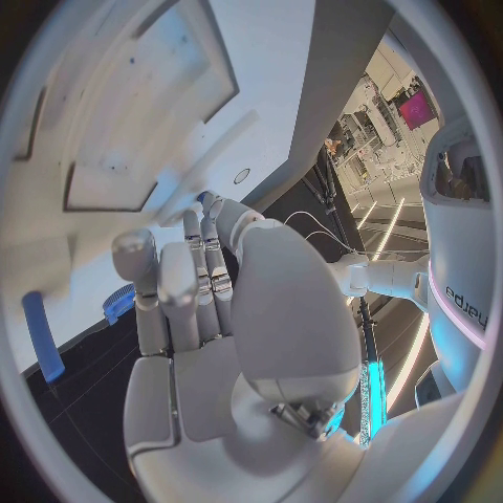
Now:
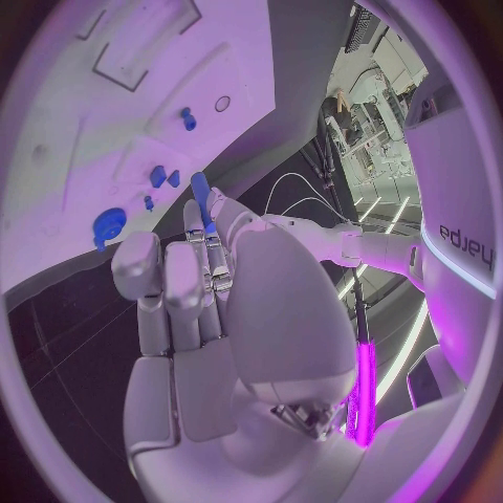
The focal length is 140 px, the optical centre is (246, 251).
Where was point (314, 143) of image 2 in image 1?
[316, 170]
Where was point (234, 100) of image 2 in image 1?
[253, 169]
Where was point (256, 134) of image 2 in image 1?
[266, 184]
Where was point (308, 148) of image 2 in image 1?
[309, 174]
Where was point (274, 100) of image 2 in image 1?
[288, 153]
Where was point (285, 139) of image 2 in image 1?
[290, 177]
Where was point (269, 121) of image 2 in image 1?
[280, 170]
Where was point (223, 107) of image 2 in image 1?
[242, 178]
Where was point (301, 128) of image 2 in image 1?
[306, 163]
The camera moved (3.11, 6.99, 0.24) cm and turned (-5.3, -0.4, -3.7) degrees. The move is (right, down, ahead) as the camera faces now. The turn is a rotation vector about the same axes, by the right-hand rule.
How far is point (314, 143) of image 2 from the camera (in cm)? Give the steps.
Same point in image 1: (316, 170)
Lens distortion: too large to triangulate
Depth by eye ≈ 60.3 cm
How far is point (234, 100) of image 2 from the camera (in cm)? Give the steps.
Same point in image 1: (253, 169)
Lens distortion: too large to triangulate
Depth by eye ≈ 14.8 cm
